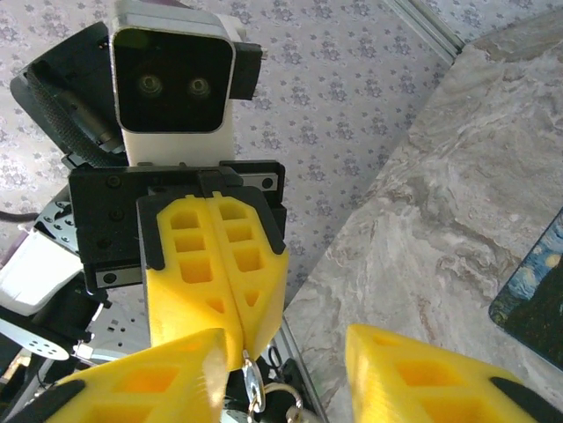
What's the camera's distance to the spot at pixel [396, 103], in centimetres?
81 centimetres
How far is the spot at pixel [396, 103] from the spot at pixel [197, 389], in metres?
0.84 metres
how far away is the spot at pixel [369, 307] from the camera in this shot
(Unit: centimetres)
54 centimetres
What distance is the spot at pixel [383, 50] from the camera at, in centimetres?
77 centimetres
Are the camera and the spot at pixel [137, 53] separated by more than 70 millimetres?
Yes
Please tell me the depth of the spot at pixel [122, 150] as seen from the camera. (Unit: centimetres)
20 centimetres
